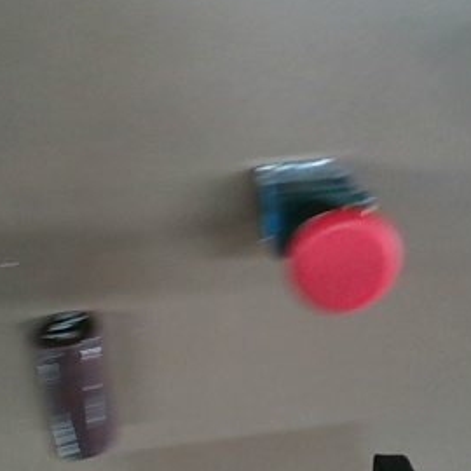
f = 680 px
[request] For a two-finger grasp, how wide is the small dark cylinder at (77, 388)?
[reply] 0.029 m
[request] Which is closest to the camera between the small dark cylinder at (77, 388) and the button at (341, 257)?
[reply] the button
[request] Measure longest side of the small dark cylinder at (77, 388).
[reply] 0.069 m
